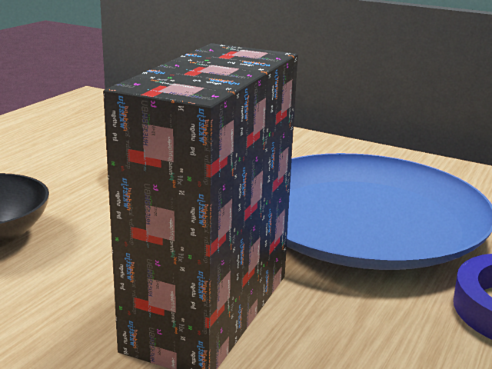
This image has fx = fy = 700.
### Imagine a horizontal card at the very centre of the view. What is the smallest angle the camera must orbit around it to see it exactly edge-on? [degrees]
24

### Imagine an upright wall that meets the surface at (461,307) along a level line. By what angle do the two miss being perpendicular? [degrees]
90

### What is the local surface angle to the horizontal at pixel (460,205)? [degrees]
34

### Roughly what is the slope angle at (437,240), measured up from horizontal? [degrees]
0

